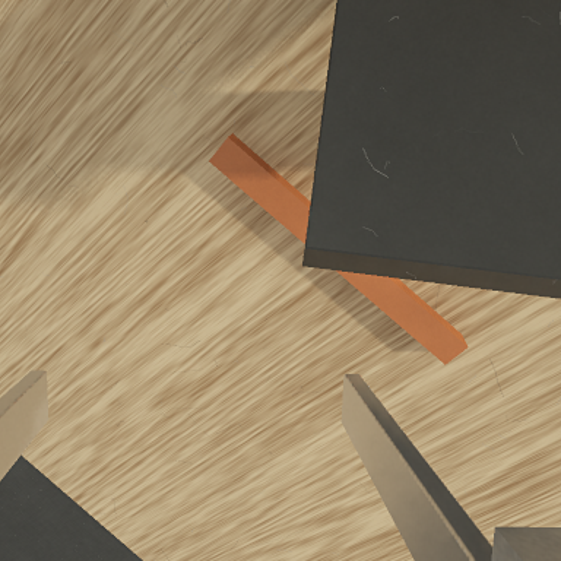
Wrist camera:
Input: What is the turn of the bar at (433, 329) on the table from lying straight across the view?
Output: 41°.
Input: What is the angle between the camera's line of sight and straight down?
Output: 24°.
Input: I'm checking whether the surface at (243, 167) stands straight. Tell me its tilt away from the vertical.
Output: 90°.
